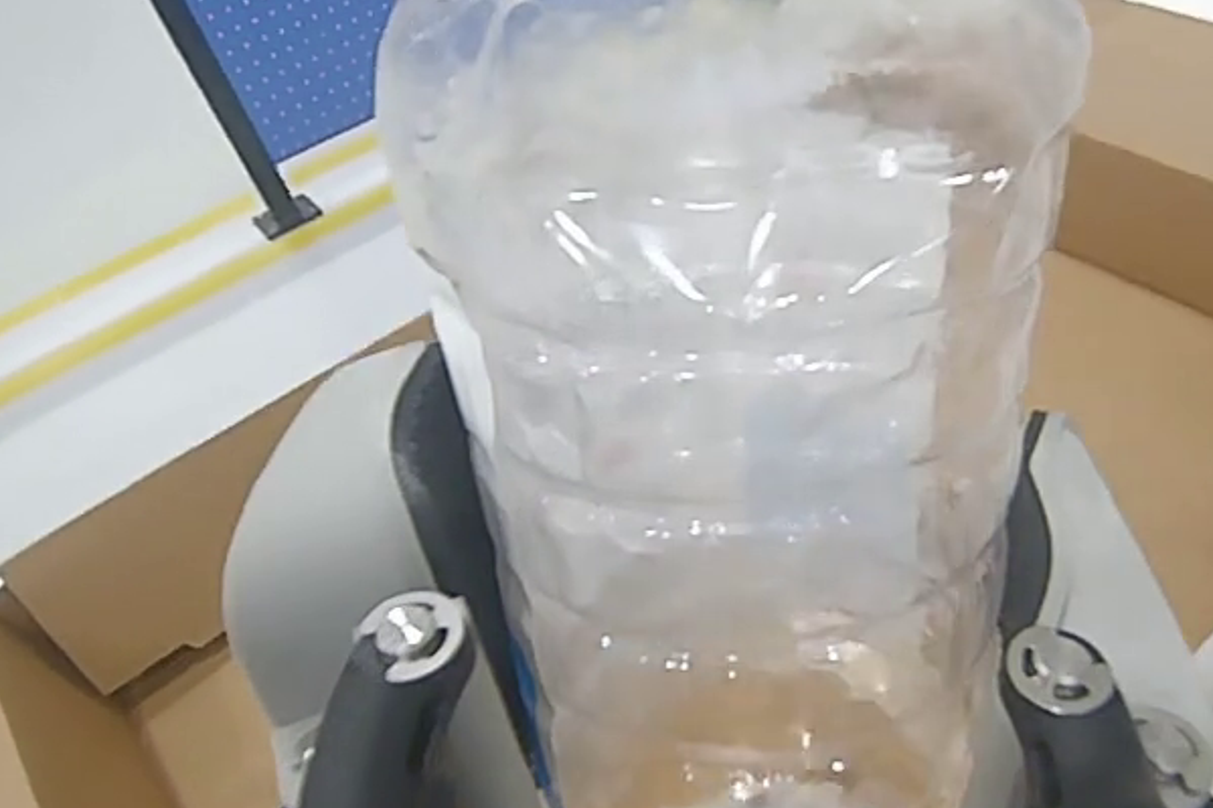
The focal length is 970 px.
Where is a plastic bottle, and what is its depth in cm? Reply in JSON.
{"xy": [730, 94], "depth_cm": 7.7}
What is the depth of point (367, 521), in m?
0.10
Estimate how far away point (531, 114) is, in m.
0.08
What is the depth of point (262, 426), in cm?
37.7
